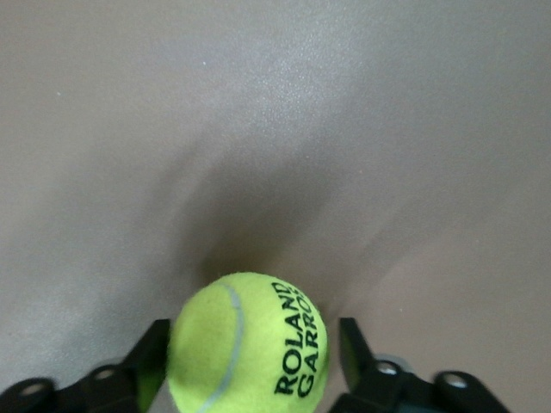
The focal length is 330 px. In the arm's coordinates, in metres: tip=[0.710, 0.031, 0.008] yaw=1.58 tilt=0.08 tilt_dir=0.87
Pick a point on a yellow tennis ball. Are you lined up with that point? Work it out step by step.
Yellow tennis ball: at (247, 348)
Spot straight below the gripper: (255, 316)
Offset right in the picture ≈ -0.002 m
Offset up in the picture ≈ 0.020 m, ignoring height (the point only appears below the landing spot because of the viewpoint)
Picture right, in the arm's axes = (cos(yaw), sin(yaw)) = (cos(1.58), sin(1.58)) = (-0.009, 1.000)
Picture up, in the arm's axes = (-sin(yaw), cos(yaw)) = (-1.000, -0.009)
Move = offset right * picture right + offset up * picture up = -0.002 * (-0.009, 1.000) + 0.020 * (-1.000, -0.009) = (-0.020, -0.002) m
Target = tip + move = (0.710, 0.031) + (-0.020, -0.002) = (0.690, 0.029) m
Distance to move = sqrt((-0.020)^2 + (-0.002)^2) = 0.02010 m
Lined up (within 0.02 m)? 0.02010 >= 0.02, so no
